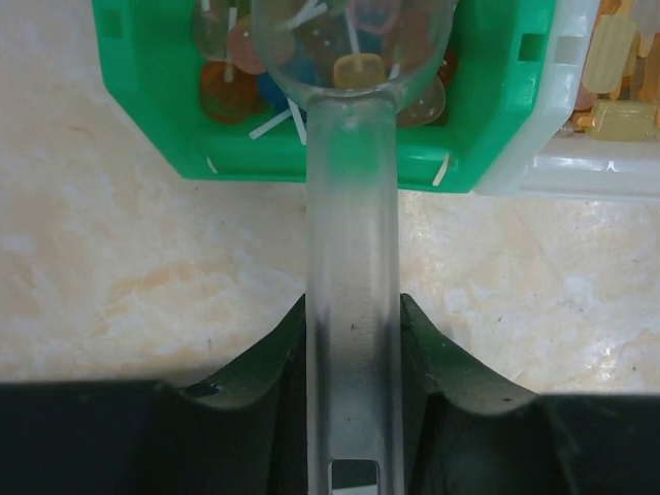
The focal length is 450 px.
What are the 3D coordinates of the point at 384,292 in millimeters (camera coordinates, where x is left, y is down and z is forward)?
(-14, 12, 117)

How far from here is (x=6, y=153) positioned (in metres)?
0.220

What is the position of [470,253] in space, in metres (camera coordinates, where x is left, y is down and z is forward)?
(-0.073, 0.003, 0.226)

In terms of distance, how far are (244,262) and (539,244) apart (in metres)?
0.153

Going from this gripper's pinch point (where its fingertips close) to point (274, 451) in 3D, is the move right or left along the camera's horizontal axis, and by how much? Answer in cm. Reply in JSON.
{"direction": "left", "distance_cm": 1.7}

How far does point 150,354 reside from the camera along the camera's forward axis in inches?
10.42

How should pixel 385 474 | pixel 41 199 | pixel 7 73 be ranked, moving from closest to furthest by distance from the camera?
1. pixel 385 474
2. pixel 7 73
3. pixel 41 199

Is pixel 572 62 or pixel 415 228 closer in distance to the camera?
pixel 572 62

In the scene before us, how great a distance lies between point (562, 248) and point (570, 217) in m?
0.017

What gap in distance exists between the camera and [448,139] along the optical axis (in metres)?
0.162

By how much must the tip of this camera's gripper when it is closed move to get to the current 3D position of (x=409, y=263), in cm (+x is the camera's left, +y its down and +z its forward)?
(-3.2, -1.1, 8.2)

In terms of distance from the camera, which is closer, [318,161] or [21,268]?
[318,161]

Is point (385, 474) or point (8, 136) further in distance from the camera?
point (8, 136)

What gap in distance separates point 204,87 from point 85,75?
76mm

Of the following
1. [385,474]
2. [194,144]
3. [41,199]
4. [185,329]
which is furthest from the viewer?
[185,329]

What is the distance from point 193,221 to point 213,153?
0.222ft

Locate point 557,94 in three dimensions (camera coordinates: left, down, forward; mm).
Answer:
(-62, -42, 118)

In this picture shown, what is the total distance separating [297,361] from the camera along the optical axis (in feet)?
0.307

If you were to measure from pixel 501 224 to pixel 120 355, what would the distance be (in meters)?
0.226

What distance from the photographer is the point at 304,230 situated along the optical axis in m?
0.227

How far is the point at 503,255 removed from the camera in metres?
0.226

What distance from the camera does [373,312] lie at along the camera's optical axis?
115mm

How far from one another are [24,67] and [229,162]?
4.38 inches

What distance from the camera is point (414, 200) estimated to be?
0.217 meters

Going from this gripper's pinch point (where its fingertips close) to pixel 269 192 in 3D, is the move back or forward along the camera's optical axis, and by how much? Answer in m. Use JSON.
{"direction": "forward", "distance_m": 0.071}

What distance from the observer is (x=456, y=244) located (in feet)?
0.738

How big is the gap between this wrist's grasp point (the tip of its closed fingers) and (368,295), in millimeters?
33
